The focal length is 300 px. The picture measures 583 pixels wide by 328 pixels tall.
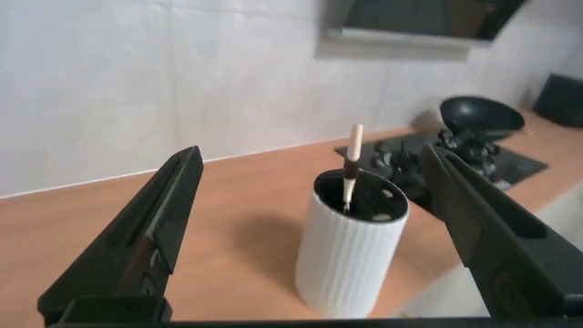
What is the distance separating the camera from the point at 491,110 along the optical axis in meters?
1.15

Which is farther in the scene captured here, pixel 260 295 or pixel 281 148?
pixel 281 148

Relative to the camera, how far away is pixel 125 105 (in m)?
0.68

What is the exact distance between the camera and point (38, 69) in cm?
55.9

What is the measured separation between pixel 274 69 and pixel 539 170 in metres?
0.97

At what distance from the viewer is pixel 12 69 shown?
538mm

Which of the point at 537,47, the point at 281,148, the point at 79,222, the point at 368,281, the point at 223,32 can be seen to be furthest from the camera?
the point at 537,47

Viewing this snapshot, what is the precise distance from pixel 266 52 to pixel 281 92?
13.2cm

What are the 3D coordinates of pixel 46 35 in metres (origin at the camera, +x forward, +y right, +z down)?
(0.541, -0.454, -0.245)

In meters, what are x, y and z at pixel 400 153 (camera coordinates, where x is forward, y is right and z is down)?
(0.901, 0.332, -0.045)

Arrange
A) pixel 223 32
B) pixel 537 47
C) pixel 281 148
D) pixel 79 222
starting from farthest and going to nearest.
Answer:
pixel 537 47 → pixel 281 148 → pixel 223 32 → pixel 79 222

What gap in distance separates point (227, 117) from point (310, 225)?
0.52 metres

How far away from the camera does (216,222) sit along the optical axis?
2.065 feet

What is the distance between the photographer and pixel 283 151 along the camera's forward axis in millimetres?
979

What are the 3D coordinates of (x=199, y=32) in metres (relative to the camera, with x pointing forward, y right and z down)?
(0.686, -0.214, -0.316)

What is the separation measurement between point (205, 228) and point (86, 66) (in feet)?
1.35

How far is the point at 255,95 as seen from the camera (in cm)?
85.6

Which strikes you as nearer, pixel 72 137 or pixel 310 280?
pixel 310 280

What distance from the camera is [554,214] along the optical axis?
866 millimetres

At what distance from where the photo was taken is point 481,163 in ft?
3.03

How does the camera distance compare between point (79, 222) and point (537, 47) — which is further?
point (537, 47)

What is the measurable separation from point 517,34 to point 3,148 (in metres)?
1.92

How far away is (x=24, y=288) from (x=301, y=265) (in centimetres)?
41.8
